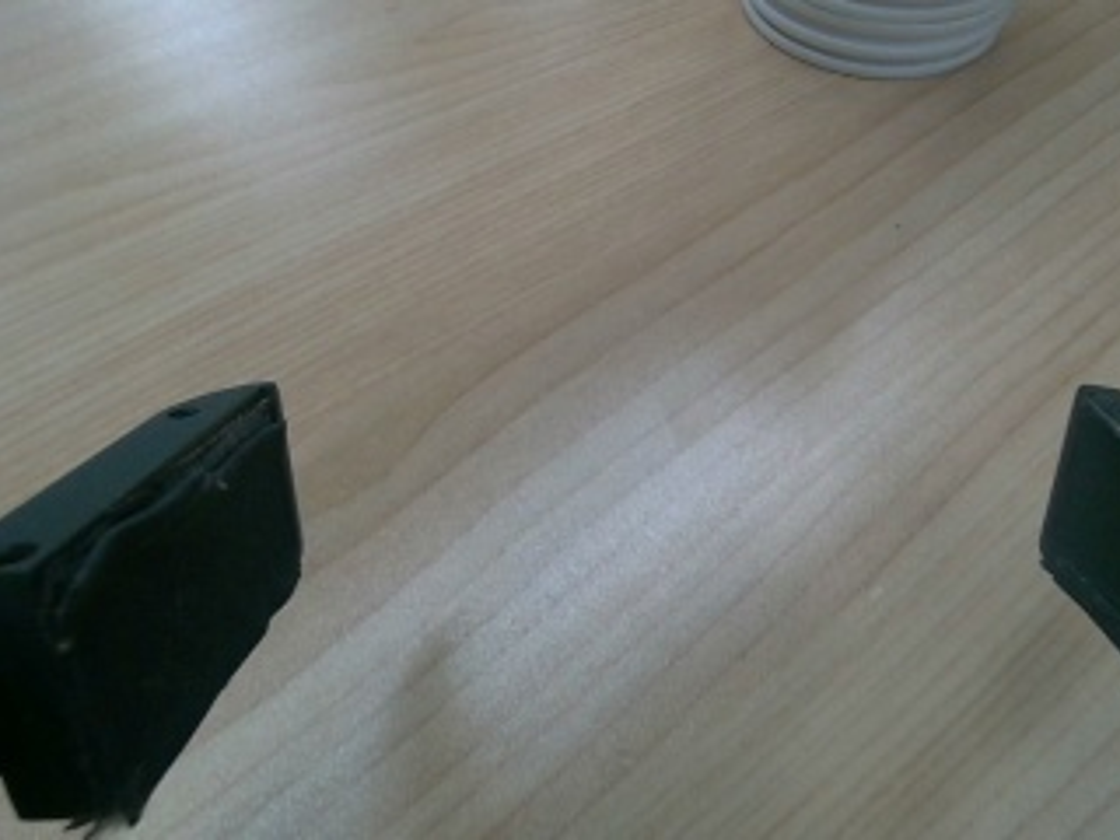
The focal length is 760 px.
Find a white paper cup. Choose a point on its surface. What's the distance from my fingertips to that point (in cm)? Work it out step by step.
Where the fingertips would meet: at (656, 387), depth: about 10.8 cm
White paper cup: at (883, 40), depth: about 18.7 cm
Forward = object depth - fingertip depth = 18.7 - 10.8 = 7.9 cm
Right of the fingertips: about 6.0 cm
Down from the fingertips: about -9.0 cm
Total distance = sqrt(forward^2 + right^2 + down^2) = sqrt(7.9^2 + 6.0^2 + (-9.0)^2) = 13.4 cm
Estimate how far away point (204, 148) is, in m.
0.187
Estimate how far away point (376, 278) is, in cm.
16.5
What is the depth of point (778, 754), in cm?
11.5
